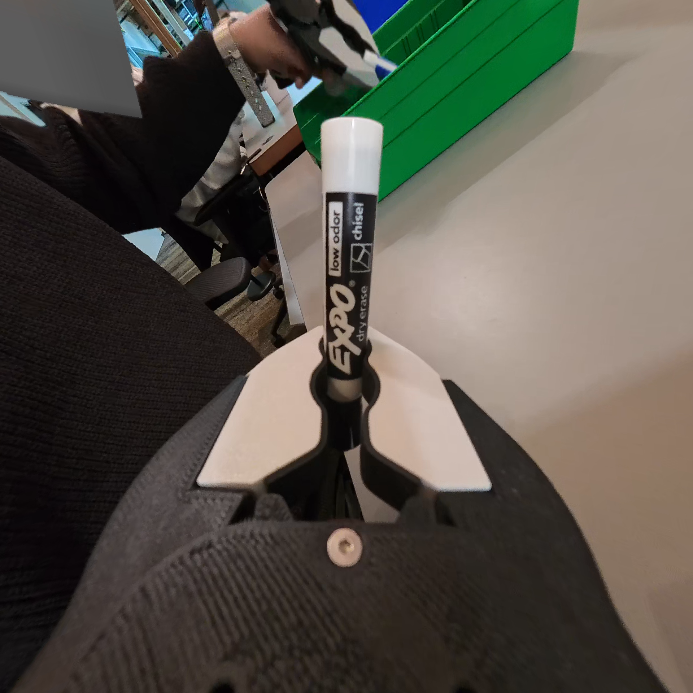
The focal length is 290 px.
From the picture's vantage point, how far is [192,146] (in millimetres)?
405

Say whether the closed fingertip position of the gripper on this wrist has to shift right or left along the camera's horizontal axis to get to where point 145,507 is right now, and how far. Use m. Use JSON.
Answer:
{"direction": "left", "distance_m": 0.041}

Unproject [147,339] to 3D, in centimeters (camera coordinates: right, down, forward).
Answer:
(-17.0, -0.6, 24.8)

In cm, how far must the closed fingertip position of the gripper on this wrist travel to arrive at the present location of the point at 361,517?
16.8

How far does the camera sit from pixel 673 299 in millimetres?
155

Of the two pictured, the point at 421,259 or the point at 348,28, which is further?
the point at 348,28

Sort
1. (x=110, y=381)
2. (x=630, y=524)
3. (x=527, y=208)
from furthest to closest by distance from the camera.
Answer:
1. (x=527, y=208)
2. (x=110, y=381)
3. (x=630, y=524)

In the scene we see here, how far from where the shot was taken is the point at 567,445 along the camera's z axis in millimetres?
147

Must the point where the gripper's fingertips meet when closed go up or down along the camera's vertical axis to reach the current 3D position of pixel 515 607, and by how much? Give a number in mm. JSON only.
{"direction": "down", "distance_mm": 47}

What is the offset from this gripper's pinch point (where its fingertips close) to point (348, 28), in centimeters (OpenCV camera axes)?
(0.3, -37.3, 20.2)

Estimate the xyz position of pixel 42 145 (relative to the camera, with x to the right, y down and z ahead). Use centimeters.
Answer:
(-33.0, -21.7, 31.5)

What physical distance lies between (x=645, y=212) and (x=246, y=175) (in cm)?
94.6

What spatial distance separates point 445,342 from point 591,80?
0.998 ft

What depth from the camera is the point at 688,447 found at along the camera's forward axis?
0.125 metres

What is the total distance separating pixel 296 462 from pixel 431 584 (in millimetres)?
35

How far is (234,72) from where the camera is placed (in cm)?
37.7

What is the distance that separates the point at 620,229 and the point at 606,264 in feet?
0.098

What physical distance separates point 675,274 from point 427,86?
0.275 meters

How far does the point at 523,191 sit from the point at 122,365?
35.7 cm

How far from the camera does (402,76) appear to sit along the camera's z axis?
27.7 cm

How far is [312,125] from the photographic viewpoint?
0.447m

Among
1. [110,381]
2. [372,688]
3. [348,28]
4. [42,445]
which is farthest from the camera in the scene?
[348,28]

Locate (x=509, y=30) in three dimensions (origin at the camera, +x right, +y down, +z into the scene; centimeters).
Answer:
(15.8, -30.6, 28.1)

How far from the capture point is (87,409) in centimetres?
19.5

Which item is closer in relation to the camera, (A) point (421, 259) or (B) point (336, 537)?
(B) point (336, 537)

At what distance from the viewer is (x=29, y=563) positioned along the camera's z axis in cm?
15.1

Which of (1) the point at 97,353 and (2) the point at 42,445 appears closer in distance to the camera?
(2) the point at 42,445
